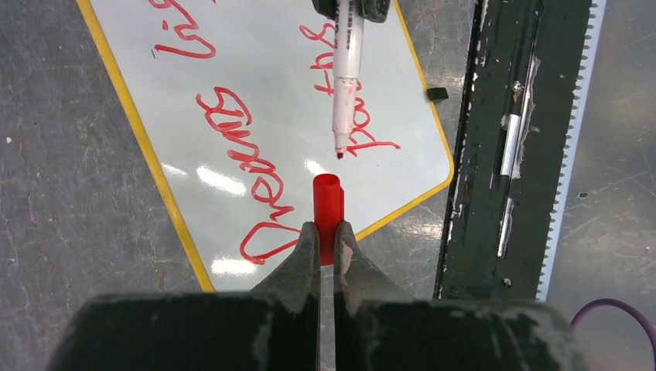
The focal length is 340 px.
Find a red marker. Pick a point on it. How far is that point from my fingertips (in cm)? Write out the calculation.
Where the fingertips would meet: pixel (328, 228), depth ≈ 14.9 cm
Red marker: pixel (329, 192), depth ≈ 13.1 cm
Forward = object depth − fingertip depth = 13.1 − 14.9 = -1.8 cm
Right of the fingertips ≈ 0.0 cm
Down from the fingertips ≈ -1.6 cm
Total distance = √(forward² + right² + down²) = √((-1.8)² + 0.0² + (-1.6)²) = 2.4 cm
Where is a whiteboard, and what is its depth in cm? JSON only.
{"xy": [217, 63], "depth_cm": 23.3}
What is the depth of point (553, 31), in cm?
36.3
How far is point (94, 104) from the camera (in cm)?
40.6
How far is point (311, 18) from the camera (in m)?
0.28
